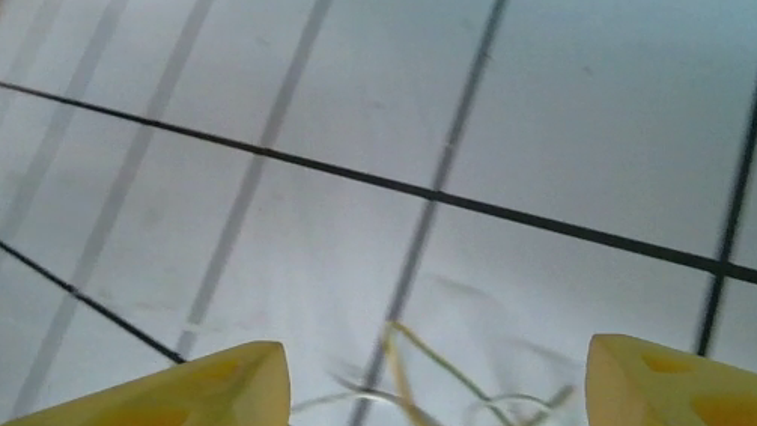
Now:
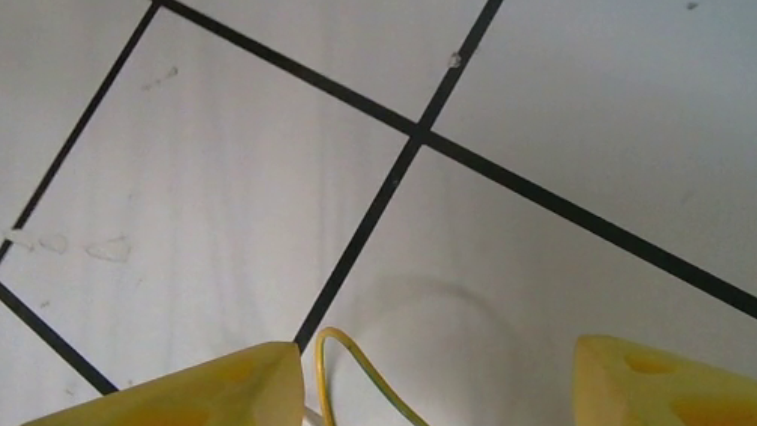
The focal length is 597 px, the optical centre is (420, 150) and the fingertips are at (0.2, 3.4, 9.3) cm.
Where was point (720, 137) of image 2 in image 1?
[623, 151]
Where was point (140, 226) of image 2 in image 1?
[271, 302]
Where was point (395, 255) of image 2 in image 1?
[432, 276]
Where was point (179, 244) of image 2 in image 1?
[297, 309]
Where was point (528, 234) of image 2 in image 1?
[517, 243]
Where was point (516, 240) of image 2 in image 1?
[508, 249]
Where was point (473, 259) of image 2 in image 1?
[483, 268]
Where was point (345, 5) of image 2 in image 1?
[374, 127]
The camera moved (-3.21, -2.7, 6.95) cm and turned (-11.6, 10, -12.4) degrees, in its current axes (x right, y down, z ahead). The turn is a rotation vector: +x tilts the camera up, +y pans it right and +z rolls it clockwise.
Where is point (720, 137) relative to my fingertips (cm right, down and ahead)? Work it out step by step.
Match in image 1: (623, 151)
Lens distortion: small
Corrected for the turn = (623, 151) rotated by (11.6, -10, 12.4) degrees = (523, 63)
Parallax in x = 523 - 720 = -197 px
Pixels from centre = 523 - 420 = 103 px
Depth = (focal length · move right - pixels from centre · move ahead) / parallax = (597 · (-3.21) - 103 · 6.95) / (-197) = (-1916.37 - 715.85) / (-197) = -2632.22 / (-197) = 13.4 cm
Right of the camera = (x - centre x) · depth / focal length = (720 - 420) · 13.4 / 597 = 6.7 cm
Down from the camera = (y - centre y) · depth / focal length = (137 - 150) · 13.4 / 597 = -0.3 cm
From the fingertips = (right, down, depth) - fingertips = (6.7, -0.3, 13.4) - (0.2, 3.4, 9.3) = (6.5, -3.7, 4.1) cm
Would closing now pinch that exact spot? no
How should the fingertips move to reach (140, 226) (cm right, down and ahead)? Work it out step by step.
Match in image 1: (271, 302)
Lens distortion: small
Corrected for the turn = (271, 302) rotated by (11.6, -10, 12.4) degrees = (142, 136)
Parallax in y = 136 - 226 = -90 px
Pixels from centre = 136 - 150 = -14 px
Depth = (focal length · move down - pixels from centre · move ahead) / parallax = (597 · (-2.7) - (-14) · 6.95) / (-90) = (-1611.9 - (-97.3)) / (-90) = -1514.6 / (-90) = 16.8 cm
Right of the camera = (x - centre x) · depth / focal length = (140 - 420) · 16.8 / 597 = -7.9 cm
Down from the camera = (y - centre y) · depth / focal length = (226 - 150) · 16.8 / 597 = 2.1 cm
From the fingertips = (right, down, depth) - fingertips = (-7.9, 2.1, 16.8) - (0.2, 3.4, 9.3) = (-8.1, -1.3, 7.5) cm
Would closing now pinch that exact spot? no
